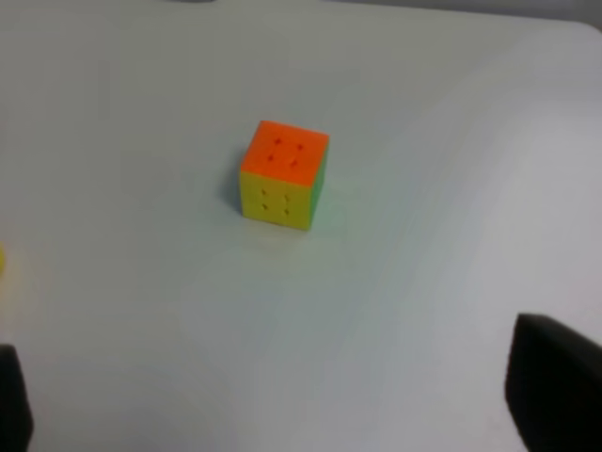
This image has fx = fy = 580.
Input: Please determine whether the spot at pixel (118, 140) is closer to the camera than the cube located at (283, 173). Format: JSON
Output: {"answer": false}
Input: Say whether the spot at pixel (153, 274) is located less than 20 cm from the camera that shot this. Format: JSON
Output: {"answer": false}
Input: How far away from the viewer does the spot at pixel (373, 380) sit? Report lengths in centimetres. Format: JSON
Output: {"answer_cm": 36.8}
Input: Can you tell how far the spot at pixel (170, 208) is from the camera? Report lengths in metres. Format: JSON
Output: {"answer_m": 0.444}
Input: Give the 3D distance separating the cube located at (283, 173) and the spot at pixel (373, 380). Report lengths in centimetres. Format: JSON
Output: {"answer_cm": 14.9}
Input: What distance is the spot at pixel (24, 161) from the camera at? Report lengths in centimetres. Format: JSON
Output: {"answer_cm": 47.0}
